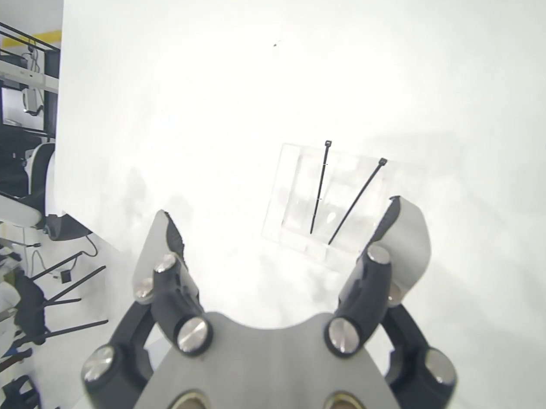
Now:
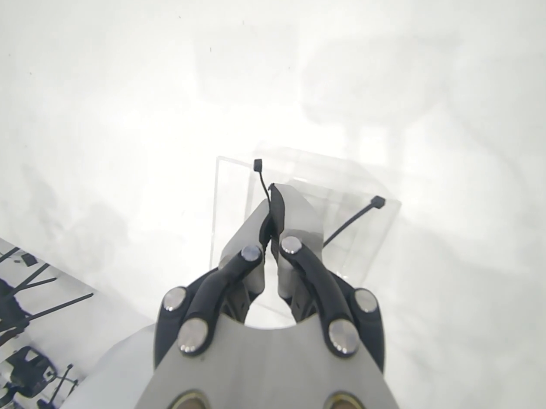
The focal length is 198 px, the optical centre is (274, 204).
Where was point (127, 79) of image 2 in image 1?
[227, 111]
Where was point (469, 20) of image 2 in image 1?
[434, 74]
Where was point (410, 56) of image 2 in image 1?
[403, 93]
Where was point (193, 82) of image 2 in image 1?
[270, 111]
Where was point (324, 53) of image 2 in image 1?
[352, 93]
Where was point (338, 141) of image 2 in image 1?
[361, 142]
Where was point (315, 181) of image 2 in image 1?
[345, 169]
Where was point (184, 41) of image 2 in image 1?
[269, 90]
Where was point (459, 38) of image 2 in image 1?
[430, 83]
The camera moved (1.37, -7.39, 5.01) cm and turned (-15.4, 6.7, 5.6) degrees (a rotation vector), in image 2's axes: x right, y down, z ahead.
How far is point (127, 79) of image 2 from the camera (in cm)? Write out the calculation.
In image 1: (227, 111)
Lens distortion: too large to triangulate
Estimated depth ≈ 14.8 cm
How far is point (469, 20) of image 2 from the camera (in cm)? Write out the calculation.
In image 1: (434, 74)
Lens distortion: too large to triangulate
Estimated depth ≈ 8.1 cm
